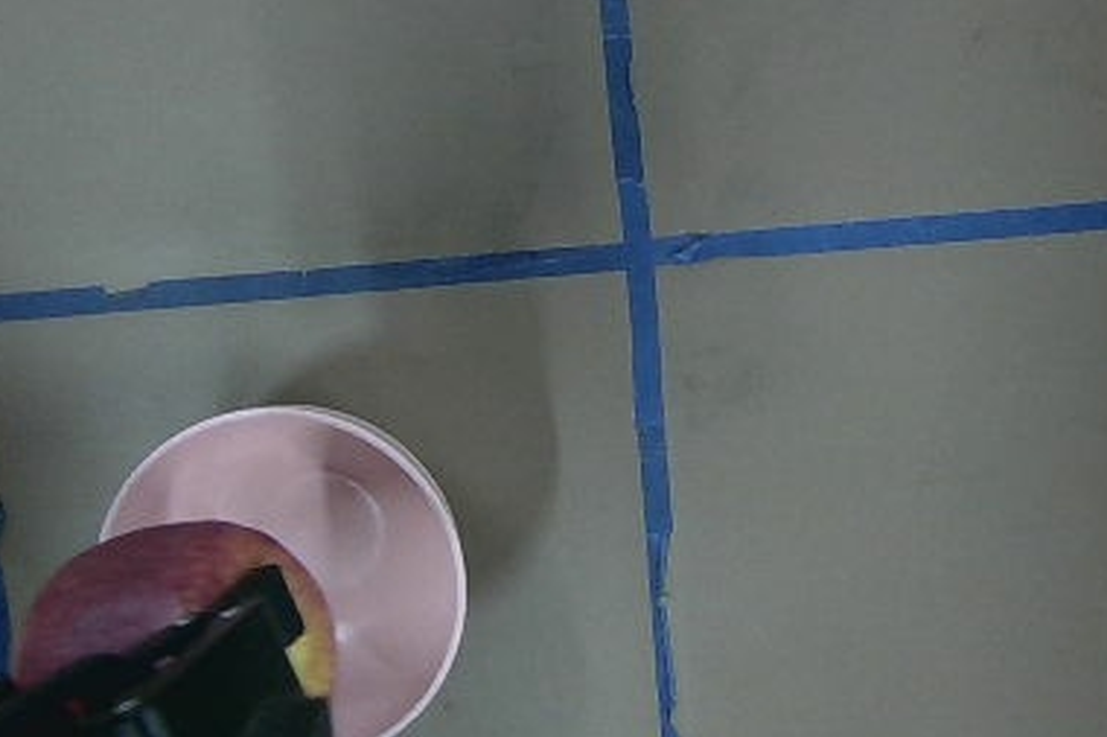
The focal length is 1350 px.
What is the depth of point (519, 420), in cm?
48.5
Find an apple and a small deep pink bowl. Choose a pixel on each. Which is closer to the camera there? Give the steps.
Apple: pixel (150, 578), depth ≈ 38.2 cm
Small deep pink bowl: pixel (304, 476), depth ≈ 48.6 cm
Depths: 38.2 < 48.6
Answer: apple
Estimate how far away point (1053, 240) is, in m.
0.476
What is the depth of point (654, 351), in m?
0.482
